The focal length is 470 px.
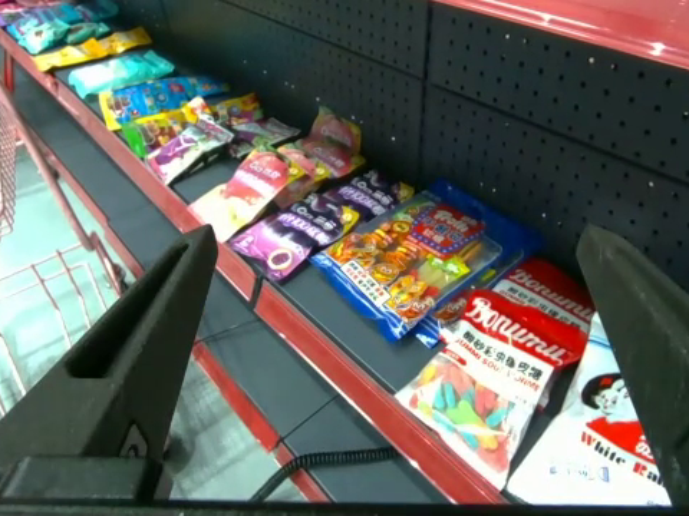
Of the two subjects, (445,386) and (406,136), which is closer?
(445,386)

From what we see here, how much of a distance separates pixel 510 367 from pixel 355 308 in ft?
0.62

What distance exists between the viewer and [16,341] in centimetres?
122.5

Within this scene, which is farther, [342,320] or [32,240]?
[32,240]

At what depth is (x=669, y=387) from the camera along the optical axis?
86 millimetres

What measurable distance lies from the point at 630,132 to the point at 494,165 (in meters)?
0.17

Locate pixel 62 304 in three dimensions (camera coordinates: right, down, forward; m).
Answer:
(-0.758, 0.126, 1.304)

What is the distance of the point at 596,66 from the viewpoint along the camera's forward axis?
0.45m

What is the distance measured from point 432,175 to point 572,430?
414mm

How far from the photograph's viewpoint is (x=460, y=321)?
49.3 cm

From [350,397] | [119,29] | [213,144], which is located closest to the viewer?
[350,397]

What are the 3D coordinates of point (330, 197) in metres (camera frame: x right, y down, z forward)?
(-0.019, -0.091, 0.713)

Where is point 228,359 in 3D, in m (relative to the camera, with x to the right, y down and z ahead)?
(-0.242, 0.215, 1.014)

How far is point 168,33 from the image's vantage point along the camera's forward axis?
1.17 meters

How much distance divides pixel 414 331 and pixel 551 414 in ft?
0.53

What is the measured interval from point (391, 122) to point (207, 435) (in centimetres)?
73.7

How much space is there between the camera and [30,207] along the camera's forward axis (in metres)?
1.62

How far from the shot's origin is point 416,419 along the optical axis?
454mm

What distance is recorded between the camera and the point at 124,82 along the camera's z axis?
40.68 inches

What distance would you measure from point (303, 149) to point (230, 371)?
0.49 m

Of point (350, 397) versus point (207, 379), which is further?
point (207, 379)

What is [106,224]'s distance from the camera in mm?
1352

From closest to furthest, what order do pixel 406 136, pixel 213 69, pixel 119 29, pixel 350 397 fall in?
pixel 350 397 → pixel 406 136 → pixel 213 69 → pixel 119 29
